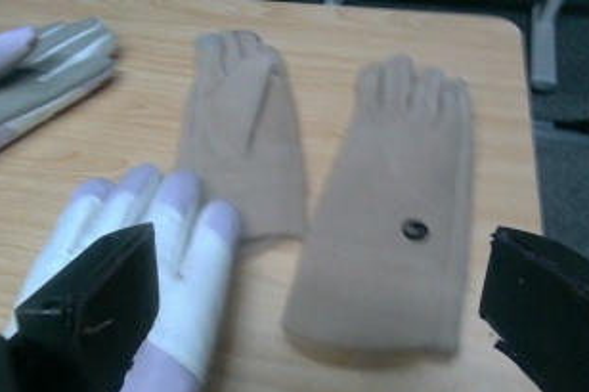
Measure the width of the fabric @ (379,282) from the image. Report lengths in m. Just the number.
0.088

